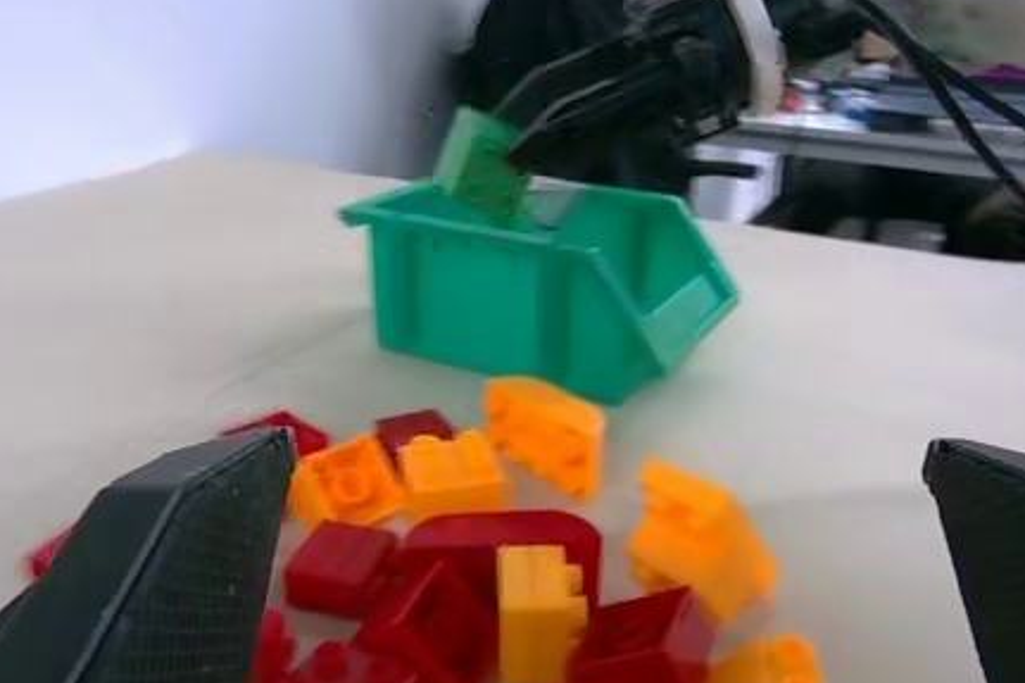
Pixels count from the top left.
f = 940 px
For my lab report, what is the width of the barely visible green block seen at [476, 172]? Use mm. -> 39 mm
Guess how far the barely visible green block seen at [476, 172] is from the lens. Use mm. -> 399 mm
